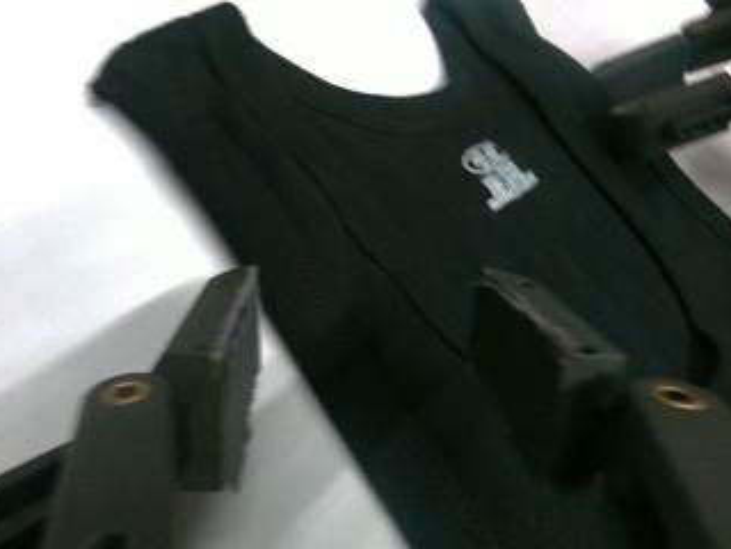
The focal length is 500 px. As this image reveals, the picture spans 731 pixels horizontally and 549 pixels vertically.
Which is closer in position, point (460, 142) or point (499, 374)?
point (499, 374)

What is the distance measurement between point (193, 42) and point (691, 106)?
181mm

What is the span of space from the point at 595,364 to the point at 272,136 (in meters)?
0.103

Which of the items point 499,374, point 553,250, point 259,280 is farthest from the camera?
point 553,250

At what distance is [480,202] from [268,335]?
3.52 inches

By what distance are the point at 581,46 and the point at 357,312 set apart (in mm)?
230

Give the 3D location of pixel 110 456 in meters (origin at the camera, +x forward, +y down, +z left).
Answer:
(0.050, 0.019, 0.027)

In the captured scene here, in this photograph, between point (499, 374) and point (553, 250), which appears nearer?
point (499, 374)

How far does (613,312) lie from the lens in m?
0.167

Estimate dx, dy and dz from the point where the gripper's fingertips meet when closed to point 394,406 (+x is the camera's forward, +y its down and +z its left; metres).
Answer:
(0.001, 0.024, -0.006)

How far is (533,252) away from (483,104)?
0.068 m

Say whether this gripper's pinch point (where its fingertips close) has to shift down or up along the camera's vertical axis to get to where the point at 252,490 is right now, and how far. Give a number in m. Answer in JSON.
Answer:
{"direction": "down", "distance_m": 0.035}

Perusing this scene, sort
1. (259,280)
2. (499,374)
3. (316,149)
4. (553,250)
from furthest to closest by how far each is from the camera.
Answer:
1. (553,250)
2. (316,149)
3. (259,280)
4. (499,374)

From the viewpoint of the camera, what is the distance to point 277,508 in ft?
0.310

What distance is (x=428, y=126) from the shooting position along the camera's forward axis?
173 mm

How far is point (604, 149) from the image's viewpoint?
0.216 m

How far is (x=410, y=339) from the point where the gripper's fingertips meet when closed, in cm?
1.9

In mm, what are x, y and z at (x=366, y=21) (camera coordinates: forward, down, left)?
(195, -100, 0)

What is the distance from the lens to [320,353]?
4.44 inches

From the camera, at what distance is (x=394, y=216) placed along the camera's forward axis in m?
0.145

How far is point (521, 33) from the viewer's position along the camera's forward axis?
23.9 cm

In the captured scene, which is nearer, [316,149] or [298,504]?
[298,504]

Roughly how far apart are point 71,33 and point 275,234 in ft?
0.268

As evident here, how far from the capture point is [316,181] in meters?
0.138

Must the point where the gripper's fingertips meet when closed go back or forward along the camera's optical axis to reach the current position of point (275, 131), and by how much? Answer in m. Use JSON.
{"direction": "forward", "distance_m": 0.027}

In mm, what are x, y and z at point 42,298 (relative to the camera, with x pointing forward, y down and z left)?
(93, 5, 65)

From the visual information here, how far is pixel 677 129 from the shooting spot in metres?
0.201
